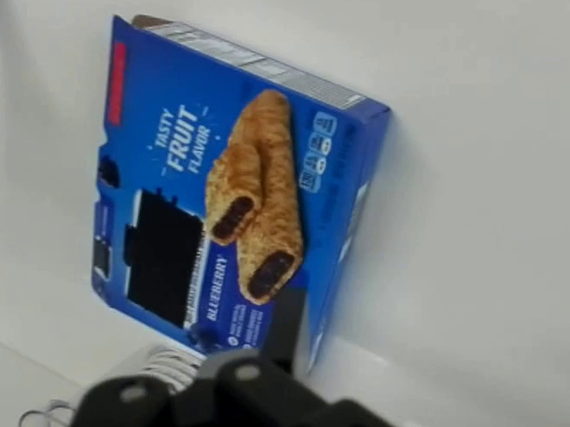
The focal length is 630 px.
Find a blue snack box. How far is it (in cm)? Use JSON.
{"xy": [232, 191], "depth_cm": 34.2}
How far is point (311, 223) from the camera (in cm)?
34.3
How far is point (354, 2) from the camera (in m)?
0.336
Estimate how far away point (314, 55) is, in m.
0.355
